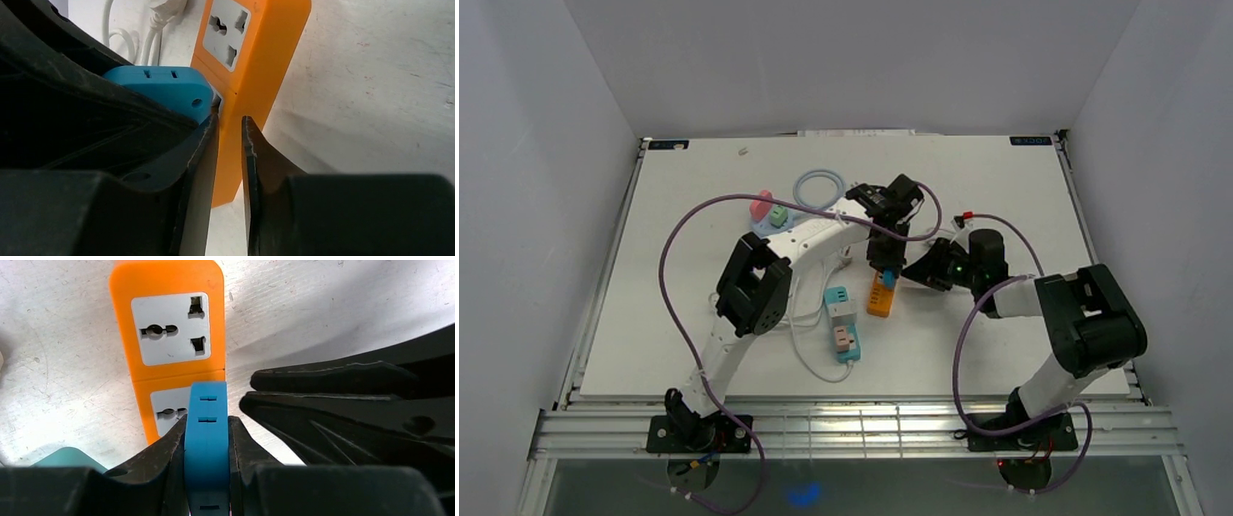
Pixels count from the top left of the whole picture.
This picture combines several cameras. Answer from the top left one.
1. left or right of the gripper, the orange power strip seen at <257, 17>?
right
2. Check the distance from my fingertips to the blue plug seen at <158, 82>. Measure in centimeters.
about 4.0 centimeters
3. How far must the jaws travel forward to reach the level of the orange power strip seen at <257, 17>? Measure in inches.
about 1.3 inches
